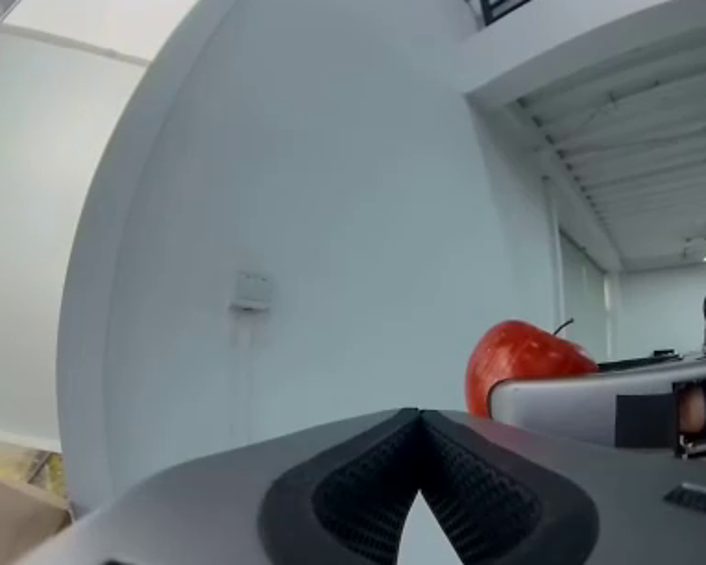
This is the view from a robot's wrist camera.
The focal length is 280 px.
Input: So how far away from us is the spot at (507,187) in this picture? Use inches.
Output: In camera coordinates, the spot at (507,187) has a depth of 52.4 inches.
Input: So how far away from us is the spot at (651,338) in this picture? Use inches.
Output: In camera coordinates, the spot at (651,338) has a depth of 123.8 inches.
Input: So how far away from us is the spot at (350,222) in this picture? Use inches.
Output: In camera coordinates, the spot at (350,222) has a depth of 30.2 inches.
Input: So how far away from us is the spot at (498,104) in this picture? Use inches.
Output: In camera coordinates, the spot at (498,104) has a depth of 46.8 inches.
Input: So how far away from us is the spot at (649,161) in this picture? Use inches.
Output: In camera coordinates, the spot at (649,161) has a depth of 54.3 inches.
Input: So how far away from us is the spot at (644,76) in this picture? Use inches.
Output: In camera coordinates, the spot at (644,76) has a depth of 31.7 inches.
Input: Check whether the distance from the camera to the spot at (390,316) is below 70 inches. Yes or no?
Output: yes
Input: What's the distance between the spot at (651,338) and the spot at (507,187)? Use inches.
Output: Going straight from the spot at (651,338) to the spot at (507,187) covers 195.0 inches.
